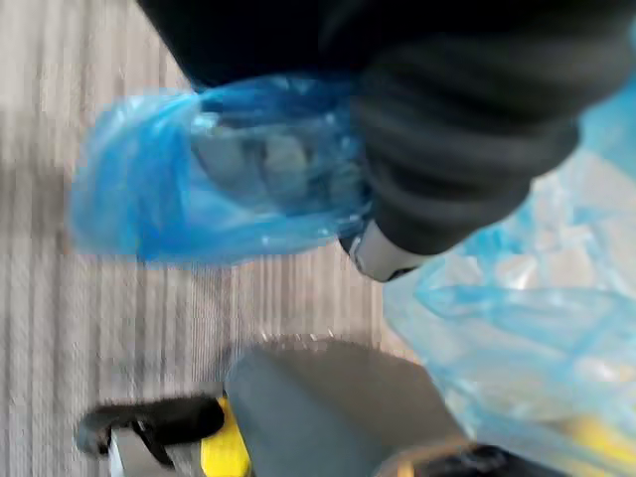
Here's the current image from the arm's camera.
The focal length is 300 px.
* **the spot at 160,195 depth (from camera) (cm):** 9.5
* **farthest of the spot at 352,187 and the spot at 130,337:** spot at 130,337
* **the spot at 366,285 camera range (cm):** 61.7
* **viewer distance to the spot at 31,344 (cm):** 35.6
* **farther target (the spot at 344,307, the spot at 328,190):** spot at 344,307
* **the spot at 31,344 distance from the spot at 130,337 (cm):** 10.2
